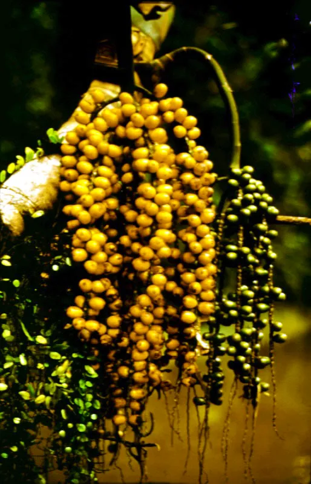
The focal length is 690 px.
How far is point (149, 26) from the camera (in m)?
1.07
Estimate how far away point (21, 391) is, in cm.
79.2
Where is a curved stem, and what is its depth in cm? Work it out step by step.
Position in the image: (221, 87)
Endpoints: (183, 47), (239, 167)
Size in the image = √((239 - 183)² + (167 - 47)²) = 132 px
Actual size ≈ 17.0 cm
Distance = focal length × actual size / size in the image = 690 × 17.0 / 132 = 88.9 cm
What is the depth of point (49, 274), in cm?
82.6
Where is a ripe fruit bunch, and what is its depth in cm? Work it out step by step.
Position in the image: (140, 241)
Endpoints: (135, 94), (140, 425)
Size in the image = √((140 - 135)² + (425 - 94)²) = 331 px
Actual size ≈ 37.7 cm
Distance = focal length × actual size / size in the image = 690 × 37.7 / 331 = 78.6 cm
